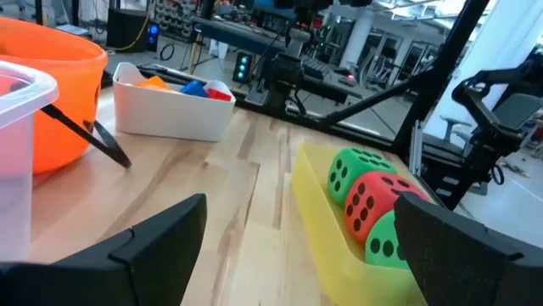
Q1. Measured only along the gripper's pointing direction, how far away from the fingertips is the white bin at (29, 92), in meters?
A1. 0.057 meters ahead.

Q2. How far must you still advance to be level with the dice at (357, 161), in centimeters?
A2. 28.1 centimeters from the fingertips.

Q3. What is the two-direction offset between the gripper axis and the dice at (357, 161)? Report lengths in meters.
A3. It's 0.112 meters right and 0.090 meters down.

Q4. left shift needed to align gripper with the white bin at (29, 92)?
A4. Yes.

